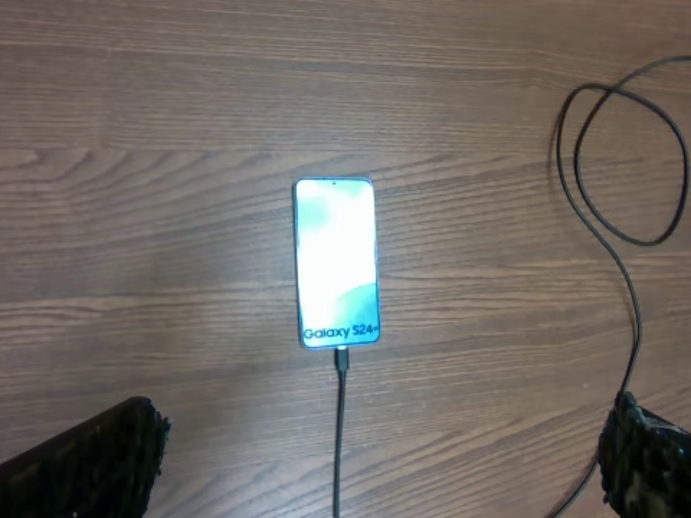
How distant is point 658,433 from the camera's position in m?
0.076

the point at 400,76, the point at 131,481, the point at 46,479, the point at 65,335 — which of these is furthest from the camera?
the point at 400,76

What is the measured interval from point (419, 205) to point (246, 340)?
21.4 centimetres

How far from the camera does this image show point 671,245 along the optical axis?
1.786ft

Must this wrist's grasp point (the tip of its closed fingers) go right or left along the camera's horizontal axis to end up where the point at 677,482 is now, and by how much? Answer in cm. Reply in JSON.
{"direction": "right", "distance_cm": 4.6}

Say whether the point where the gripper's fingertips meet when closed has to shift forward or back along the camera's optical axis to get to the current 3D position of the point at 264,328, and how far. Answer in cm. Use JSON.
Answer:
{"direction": "forward", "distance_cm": 34.0}

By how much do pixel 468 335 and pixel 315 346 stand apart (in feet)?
0.525

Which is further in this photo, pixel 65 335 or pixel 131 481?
pixel 65 335

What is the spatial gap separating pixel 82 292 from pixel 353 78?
1.033 ft

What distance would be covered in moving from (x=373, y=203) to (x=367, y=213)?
1.7 centimetres

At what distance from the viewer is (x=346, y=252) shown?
448 mm

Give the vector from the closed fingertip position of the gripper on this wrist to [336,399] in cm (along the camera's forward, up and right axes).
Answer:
(34.9, -9.8, -1.6)

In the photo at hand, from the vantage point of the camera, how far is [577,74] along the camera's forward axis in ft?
1.750

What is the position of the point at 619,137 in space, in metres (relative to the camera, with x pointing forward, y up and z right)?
(0.540, 0.149, 0.335)

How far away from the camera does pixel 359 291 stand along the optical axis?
1.468ft

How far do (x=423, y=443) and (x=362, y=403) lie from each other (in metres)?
0.077

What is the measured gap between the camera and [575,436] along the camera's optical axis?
496mm

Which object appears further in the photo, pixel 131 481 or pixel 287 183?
pixel 287 183

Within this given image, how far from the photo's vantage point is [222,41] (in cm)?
44.7

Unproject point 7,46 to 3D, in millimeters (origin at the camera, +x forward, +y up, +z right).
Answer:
(410, 175, -277)

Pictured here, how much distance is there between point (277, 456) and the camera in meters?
0.429

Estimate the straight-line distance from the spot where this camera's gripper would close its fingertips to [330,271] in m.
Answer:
0.351

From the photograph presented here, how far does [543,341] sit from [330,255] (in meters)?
0.254

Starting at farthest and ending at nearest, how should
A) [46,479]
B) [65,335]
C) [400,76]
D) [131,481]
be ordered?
[400,76], [65,335], [131,481], [46,479]

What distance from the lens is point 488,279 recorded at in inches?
19.16

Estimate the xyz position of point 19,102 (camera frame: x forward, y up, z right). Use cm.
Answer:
(40.8, 12.9, -26.7)
